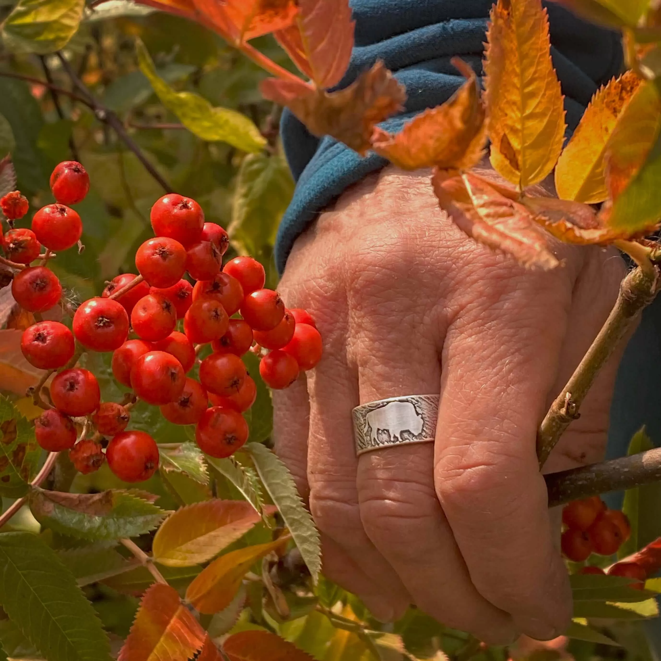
| the silver ring near (395, 421) vs the rowan berry cluster near (153, 331) nearer | The rowan berry cluster. |
| the rowan berry cluster near (153, 331) grip opening | 2.7in. |
| est. length of the green leaf near (288, 505) | 1.5in. |
